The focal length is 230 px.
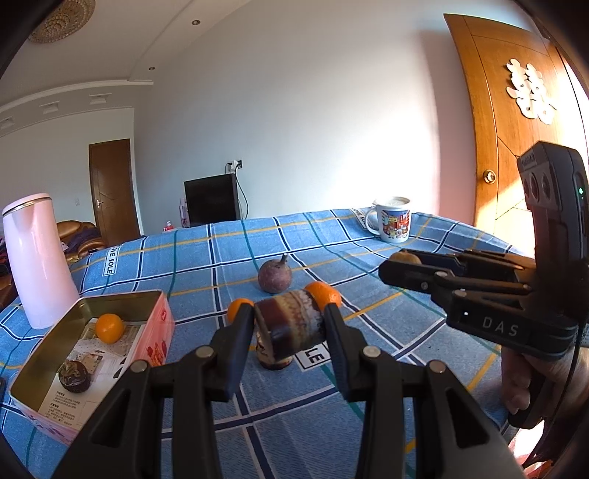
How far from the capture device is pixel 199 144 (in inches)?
79.07

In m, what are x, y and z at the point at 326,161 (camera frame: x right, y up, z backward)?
(0.240, 0.568, -1.319)

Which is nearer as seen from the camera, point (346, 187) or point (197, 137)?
point (346, 187)

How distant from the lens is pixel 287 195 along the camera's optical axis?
1.58 metres

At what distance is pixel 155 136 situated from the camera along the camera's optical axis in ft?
8.47

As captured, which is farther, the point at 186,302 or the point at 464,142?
the point at 464,142

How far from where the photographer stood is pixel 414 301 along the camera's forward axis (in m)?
0.26

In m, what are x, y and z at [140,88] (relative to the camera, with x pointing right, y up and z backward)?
(-2.465, 2.718, -2.379)

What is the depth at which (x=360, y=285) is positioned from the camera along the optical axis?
317 millimetres

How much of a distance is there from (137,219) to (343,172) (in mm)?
4111

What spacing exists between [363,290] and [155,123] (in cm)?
360.0

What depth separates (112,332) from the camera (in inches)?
7.47

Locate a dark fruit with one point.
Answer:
(75, 375)

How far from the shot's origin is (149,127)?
267.2 cm

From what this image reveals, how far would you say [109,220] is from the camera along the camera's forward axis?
10.453 feet

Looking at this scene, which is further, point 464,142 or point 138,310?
point 464,142

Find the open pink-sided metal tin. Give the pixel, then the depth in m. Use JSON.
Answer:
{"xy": [158, 324], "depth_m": 0.194}

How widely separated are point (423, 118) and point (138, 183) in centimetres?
434.2

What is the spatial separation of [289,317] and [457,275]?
134mm

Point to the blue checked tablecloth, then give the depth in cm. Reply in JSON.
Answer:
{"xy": [368, 258], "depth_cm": 41.0}
